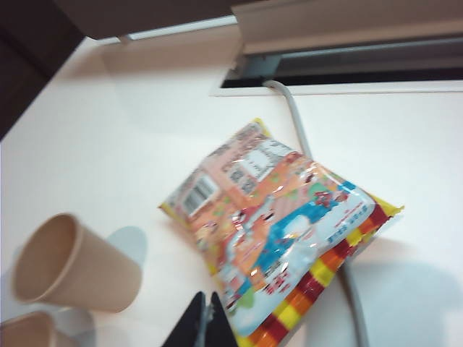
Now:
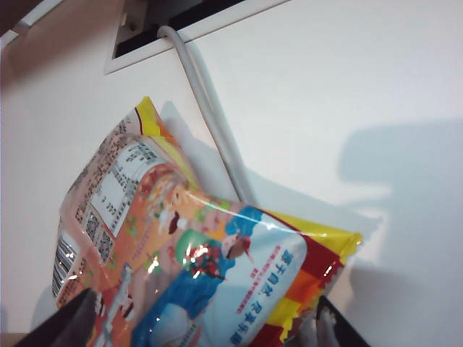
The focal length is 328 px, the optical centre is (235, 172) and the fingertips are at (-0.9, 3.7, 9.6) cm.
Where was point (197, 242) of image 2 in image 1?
[321, 189]
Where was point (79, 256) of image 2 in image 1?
[217, 192]
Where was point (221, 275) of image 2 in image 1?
[330, 208]
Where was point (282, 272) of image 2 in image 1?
[360, 215]
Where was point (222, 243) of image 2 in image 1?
[333, 193]
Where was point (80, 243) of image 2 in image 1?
[221, 184]
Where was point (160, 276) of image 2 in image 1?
[296, 201]
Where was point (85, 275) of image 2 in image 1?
[221, 202]
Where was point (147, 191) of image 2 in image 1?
[290, 162]
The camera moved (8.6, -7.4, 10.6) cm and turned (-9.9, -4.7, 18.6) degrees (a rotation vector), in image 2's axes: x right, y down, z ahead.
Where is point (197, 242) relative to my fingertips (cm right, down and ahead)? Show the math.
Match in image 1: (321, 189)
Lens distortion: small
Without the rotation = (321, 189) rotated by (9.9, 4.7, -18.6) degrees = (343, 99)
Disparity in x = 343 - 197 = 146 px
Pixels from centre = 343 - 235 = 108 px
Depth = (focal length × move right - pixels from centre × move ahead) / disparity = (328 × 8.6 - 108 × 10.6) / 146 = (2820.8 - 1144.8) / 146 = 1676 / 146 = 11.5 cm
Right of the camera = (x - centre x) × depth / focal length = (197 - 235) × 11.5 / 328 = -1.3 cm
Down from the camera = (y - centre y) × depth / focal length = (242 - 172) × 11.5 / 328 = 2.5 cm
From the fingertips = (right, down, depth) - fingertips = (-1.3, 2.5, 11.5) - (-0.9, 3.7, 9.6) = (-0.4, -1.2, 1.9) cm
Would closing now pinch that exact spot? no
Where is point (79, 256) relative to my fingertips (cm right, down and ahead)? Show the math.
Match in image 1: (217, 192)
Lens distortion: small
Without the rotation = (217, 192) rotated by (9.9, 4.7, -18.6) degrees = (242, 136)
Disparity in x = 242 - 79 = 163 px
Pixels from centre = 242 - 235 = 7 px
Depth = (focal length × move right - pixels from centre × move ahead) / disparity = (328 × 8.6 - 7 × 10.6) / 163 = (2820.8 - 74.2) / 163 = 2746.6 / 163 = 16.9 cm
Right of the camera = (x - centre x) × depth / focal length = (79 - 235) × 16.9 / 328 = -8.0 cm
Down from the camera = (y - centre y) × depth / focal length = (256 - 172) × 16.9 / 328 = 4.3 cm
From the fingertips = (right, down, depth) - fingertips = (-8.0, 4.3, 16.9) - (-0.9, 3.7, 9.6) = (-7.1, 0.6, 7.3) cm
Would closing now pinch that exact spot? no
